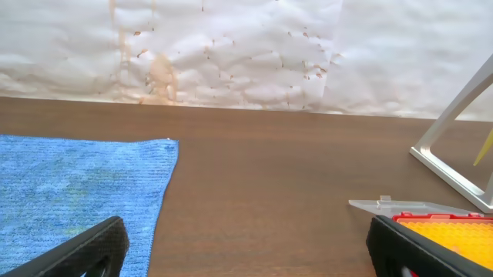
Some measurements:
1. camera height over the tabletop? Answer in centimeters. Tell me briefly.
The camera is at 25.1 centimetres.
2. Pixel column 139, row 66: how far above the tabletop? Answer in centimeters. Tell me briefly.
It's 8.9 centimetres up.
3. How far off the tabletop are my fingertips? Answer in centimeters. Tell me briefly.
The drop is 17.1 centimetres.
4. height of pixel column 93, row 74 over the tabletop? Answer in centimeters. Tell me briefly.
Its height is 6.6 centimetres.
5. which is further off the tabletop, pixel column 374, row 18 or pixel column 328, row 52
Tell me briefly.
It's pixel column 374, row 18.
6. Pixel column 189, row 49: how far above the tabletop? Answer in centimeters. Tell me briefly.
It's 13.3 centimetres up.
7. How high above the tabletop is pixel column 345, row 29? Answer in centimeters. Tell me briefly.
Its height is 20.0 centimetres.
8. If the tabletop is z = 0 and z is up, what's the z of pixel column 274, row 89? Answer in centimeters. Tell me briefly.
Its height is 5.3 centimetres.
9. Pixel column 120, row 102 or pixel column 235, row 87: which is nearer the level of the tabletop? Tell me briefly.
Pixel column 120, row 102 is lower.
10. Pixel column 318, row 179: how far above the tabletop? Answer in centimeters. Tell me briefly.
Its height is 0.0 centimetres.
